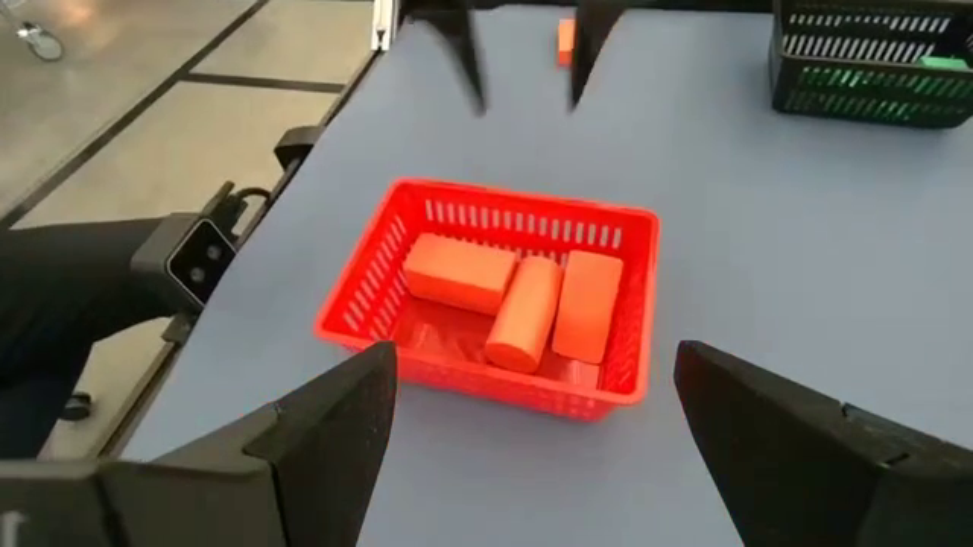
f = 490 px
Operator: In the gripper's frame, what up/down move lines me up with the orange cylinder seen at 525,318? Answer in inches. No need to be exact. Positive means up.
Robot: -2
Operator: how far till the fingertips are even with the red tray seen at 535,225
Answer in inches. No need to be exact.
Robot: 7
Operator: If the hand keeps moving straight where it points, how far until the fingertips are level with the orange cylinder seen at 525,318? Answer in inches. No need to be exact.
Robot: 5
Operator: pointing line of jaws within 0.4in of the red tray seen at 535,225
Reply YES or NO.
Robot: NO
